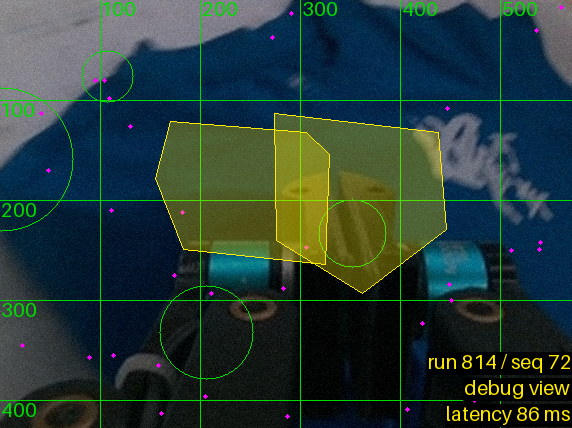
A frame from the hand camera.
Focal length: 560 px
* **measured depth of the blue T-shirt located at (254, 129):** 0.25 metres.
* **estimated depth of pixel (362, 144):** 0.28 metres.
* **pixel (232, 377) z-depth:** 0.06 metres.
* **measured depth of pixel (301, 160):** 0.25 metres.
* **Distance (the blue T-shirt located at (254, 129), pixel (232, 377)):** 0.20 metres.
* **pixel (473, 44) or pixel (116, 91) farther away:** Pixel (473, 44).
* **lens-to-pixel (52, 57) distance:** 0.23 metres.
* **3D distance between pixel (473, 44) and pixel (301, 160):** 0.18 metres.
